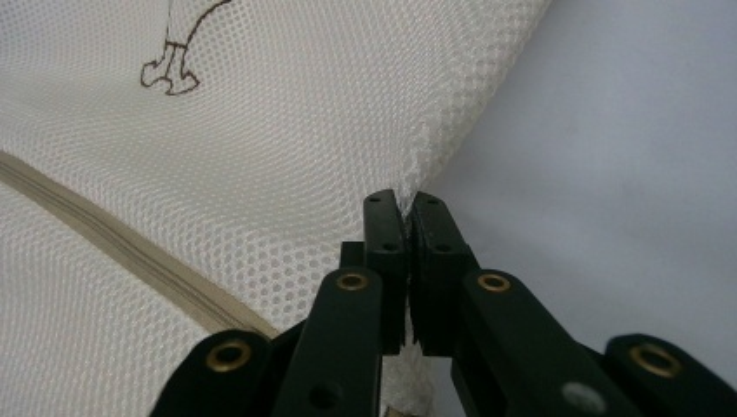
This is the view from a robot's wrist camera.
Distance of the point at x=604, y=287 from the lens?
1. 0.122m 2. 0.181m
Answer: 1. 0.122m
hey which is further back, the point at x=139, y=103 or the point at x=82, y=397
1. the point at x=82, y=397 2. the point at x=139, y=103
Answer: 2. the point at x=139, y=103
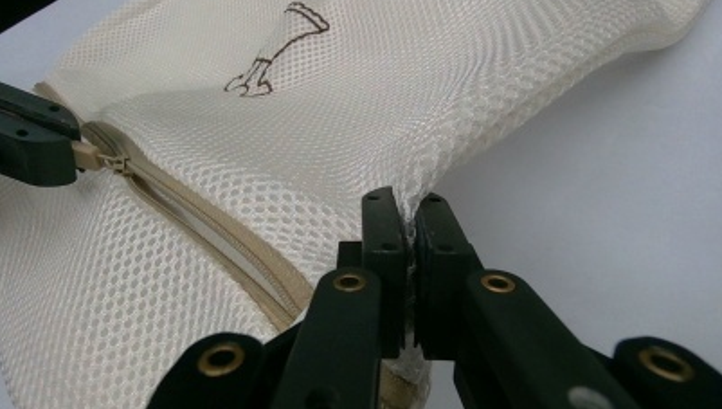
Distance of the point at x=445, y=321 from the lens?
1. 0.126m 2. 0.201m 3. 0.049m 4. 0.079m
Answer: 4. 0.079m
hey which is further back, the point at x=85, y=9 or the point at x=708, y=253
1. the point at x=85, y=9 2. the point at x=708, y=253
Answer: 1. the point at x=85, y=9
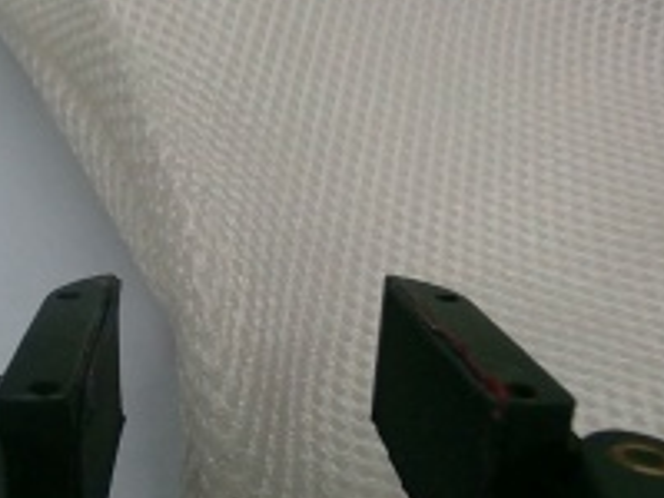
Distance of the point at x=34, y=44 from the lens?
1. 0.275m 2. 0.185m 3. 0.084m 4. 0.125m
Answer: 2. 0.185m
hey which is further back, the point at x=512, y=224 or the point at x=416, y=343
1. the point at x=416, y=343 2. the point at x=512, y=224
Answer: 2. the point at x=512, y=224
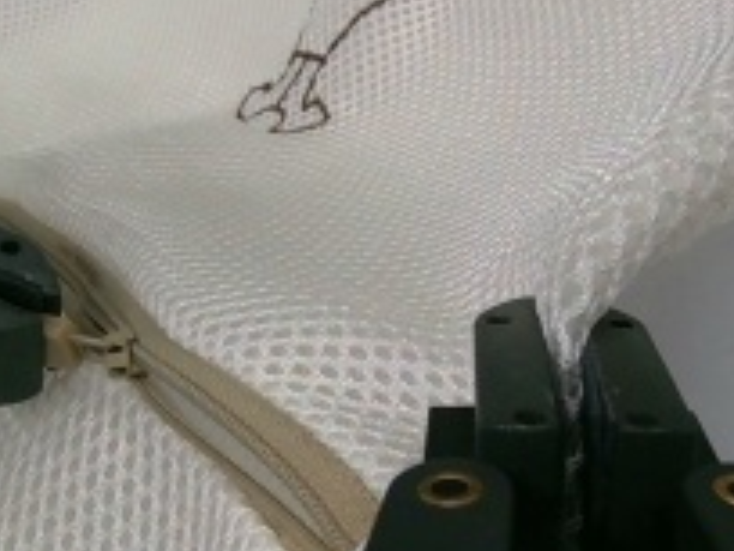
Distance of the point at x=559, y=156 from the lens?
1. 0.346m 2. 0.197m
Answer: 2. 0.197m
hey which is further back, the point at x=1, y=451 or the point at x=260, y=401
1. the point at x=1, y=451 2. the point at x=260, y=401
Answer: 1. the point at x=1, y=451
